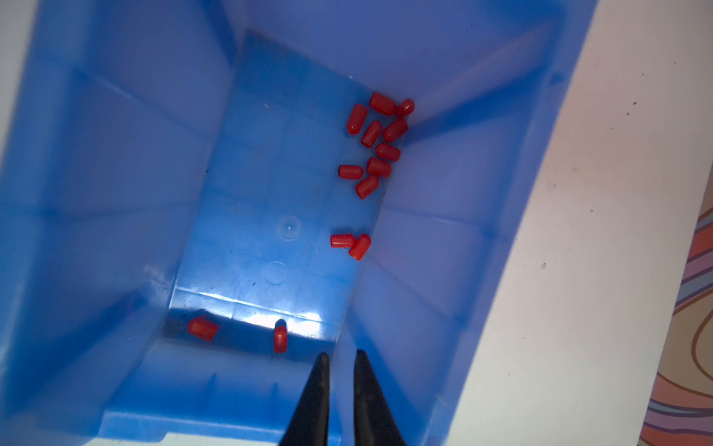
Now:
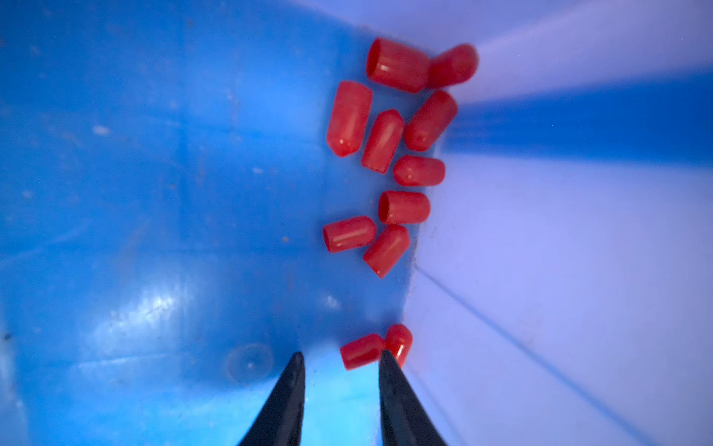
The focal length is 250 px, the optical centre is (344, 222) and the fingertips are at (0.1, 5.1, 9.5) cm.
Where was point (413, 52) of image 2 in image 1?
[387, 99]
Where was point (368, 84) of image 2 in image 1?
[367, 107]
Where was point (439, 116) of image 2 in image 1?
[398, 127]
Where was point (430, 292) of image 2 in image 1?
[387, 214]
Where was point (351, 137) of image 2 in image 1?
[356, 129]
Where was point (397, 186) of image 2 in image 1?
[376, 157]
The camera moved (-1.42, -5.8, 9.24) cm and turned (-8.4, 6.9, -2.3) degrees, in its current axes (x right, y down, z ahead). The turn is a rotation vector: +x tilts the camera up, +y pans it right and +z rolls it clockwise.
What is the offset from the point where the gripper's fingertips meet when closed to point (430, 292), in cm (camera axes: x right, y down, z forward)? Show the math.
In image 1: (387, 214)
Lens distortion: small
Corrected for the turn = (387, 214) rotated by (8.4, -6.9, 2.3) degrees = (358, 178)
Shift in y = 178 - 292 = -114 px
Pixels from centre = 178 - 222 = -44 px
Depth = (focal length × move down - pixels from centre × move ahead) / shift = (250 × (-5.8) - (-44) × 9.24) / (-114) = (-1450 - (-406.56)) / (-114) = -1043.44 / (-114) = 9.2 cm
Right of the camera ≈ 3.1 cm
Down from the camera ≈ 2.4 cm
Offset = (right, down, depth) - fingertips = (3.1, 2.4, 9.2) - (0.1, 5.1, 9.5) = (3.0, -2.7, -0.3) cm
Between the fingers? no
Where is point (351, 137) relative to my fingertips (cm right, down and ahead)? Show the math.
In image 1: (356, 129)
Lens distortion: small, but non-square pixels can throw off triangulation
Depth ≈ 7.5 cm
Right of the camera ≈ 0.2 cm
Down from the camera ≈ -2.4 cm
Offset = (right, down, depth) - fingertips = (0.2, -2.4, 7.5) - (0.1, 5.1, 9.5) = (0.1, -7.5, -2.0) cm
Between the fingers? no
